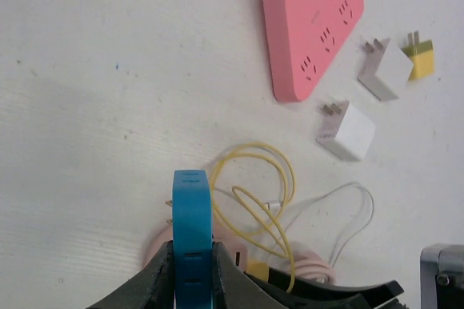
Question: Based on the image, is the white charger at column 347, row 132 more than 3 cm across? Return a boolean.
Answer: true

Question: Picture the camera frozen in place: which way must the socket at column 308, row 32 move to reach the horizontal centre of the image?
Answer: left

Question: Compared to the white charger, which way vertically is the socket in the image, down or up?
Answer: up

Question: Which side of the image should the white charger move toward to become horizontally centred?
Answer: left

